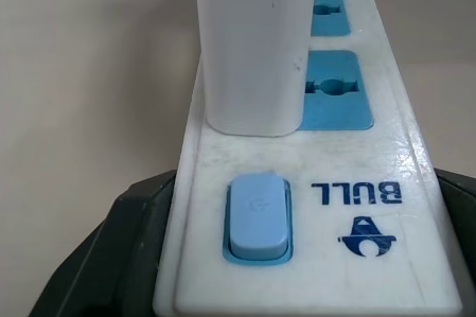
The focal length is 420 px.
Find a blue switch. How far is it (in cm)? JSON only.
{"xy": [258, 238], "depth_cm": 7.6}
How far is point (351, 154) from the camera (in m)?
0.095
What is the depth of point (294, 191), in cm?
8.8
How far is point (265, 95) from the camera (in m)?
0.090
